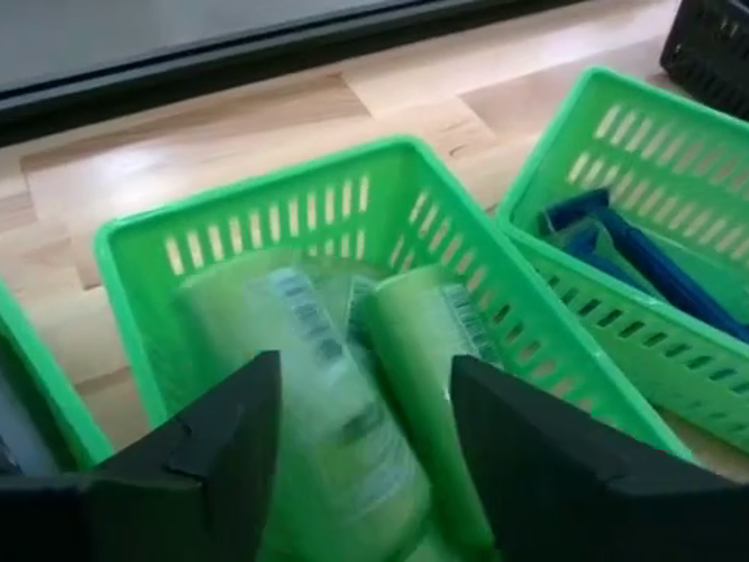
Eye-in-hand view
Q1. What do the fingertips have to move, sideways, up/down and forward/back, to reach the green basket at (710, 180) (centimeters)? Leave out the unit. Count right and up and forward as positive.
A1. (+15.3, +2.5, +11.6)

